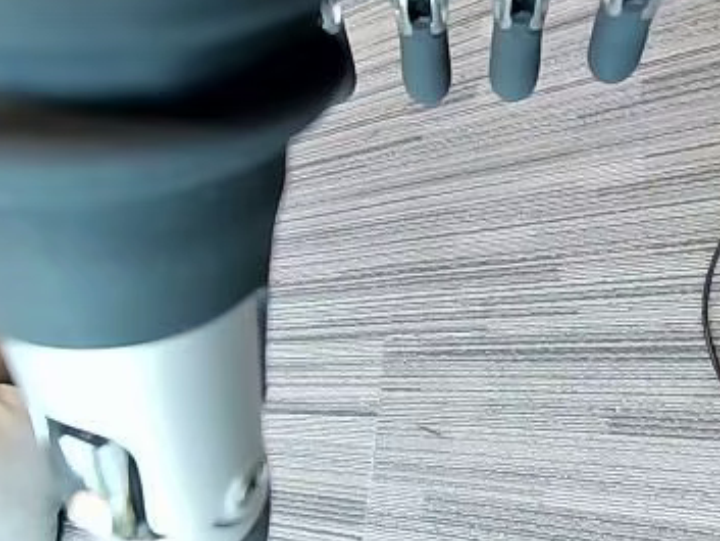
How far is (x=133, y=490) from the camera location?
0.253ft

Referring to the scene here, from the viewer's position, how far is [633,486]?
634 mm

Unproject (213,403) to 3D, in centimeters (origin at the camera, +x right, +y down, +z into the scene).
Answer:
(-1.6, 1.5, 7.5)

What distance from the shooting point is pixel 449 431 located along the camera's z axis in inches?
30.17

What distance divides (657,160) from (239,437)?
70.8 cm

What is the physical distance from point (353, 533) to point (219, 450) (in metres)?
0.792

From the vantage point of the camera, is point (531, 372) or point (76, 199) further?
point (531, 372)

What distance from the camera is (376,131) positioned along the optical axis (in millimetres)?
951

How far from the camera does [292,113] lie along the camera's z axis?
5.7cm

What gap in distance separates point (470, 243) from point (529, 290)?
0.102 m

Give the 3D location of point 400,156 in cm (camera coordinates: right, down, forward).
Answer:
(6.0, -16.4, 90.9)

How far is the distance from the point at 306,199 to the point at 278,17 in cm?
96.1

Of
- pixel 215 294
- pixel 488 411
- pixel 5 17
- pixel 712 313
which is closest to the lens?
pixel 5 17

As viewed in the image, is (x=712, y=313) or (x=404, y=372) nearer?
(x=712, y=313)

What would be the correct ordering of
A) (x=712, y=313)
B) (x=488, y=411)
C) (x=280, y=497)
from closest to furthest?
(x=712, y=313) → (x=488, y=411) → (x=280, y=497)

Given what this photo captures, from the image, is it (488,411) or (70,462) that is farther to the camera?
(488,411)

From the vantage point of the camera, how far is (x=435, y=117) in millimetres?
888

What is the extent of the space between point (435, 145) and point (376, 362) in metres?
0.304

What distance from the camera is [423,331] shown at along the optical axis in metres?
0.817

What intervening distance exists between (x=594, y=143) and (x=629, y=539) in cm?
41.8

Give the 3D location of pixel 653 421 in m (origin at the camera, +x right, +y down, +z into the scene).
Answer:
(0.290, 0.148, 0.635)

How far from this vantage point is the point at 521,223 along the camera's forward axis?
0.769m

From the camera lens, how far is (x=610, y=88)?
2.414 ft
